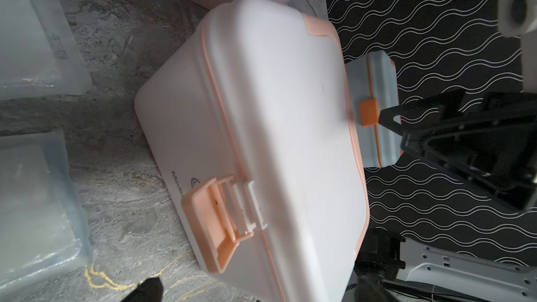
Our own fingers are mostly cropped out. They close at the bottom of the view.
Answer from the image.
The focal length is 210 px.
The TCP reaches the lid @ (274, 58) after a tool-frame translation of 8 millimetres to the right, 91 millimetres up and 73 millimetres forward.
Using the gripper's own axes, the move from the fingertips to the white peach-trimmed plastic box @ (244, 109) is 10 millimetres to the left, 66 millimetres up and 58 millimetres forward.
